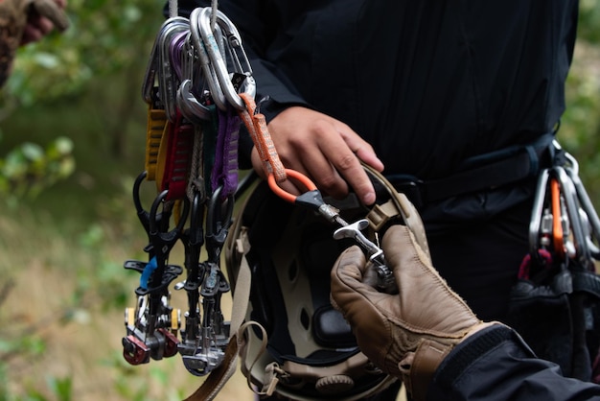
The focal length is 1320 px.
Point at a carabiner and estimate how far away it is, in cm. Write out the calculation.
Pixel: (233, 54)
Endpoints: (207, 7), (244, 108)
Apparent size = sqrt((244 - 207)**2 + (108 - 7)**2) = 108 px
Physical size ~ 9.3 cm
Depth = focal length * physical size / apparent size = 1320 * 9.3 / 108 = 113.7 cm
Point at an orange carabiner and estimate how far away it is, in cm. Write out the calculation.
Pixel: (557, 218)
Endpoints: (553, 177), (561, 257)
Apparent size = sqrt((561 - 553)**2 + (257 - 177)**2) = 80 px
Physical size ~ 8.2 cm
Depth = focal length * physical size / apparent size = 1320 * 8.2 / 80 = 135.3 cm
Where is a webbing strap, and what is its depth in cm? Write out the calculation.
Pixel: (226, 153)
Endpoints: (223, 197), (229, 105)
Apparent size = sqrt((229 - 223)**2 + (197 - 105)**2) = 92 px
Physical size ~ 8.1 cm
Depth = focal length * physical size / apparent size = 1320 * 8.1 / 92 = 116.2 cm
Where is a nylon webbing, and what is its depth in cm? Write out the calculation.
Pixel: (262, 139)
Endpoints: (242, 93), (281, 181)
Apparent size = sqrt((281 - 242)**2 + (181 - 93)**2) = 96 px
Physical size ~ 8.4 cm
Depth = focal length * physical size / apparent size = 1320 * 8.4 / 96 = 115.5 cm
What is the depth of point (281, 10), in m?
1.37
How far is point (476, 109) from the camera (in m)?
1.34
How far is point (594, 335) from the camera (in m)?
1.35
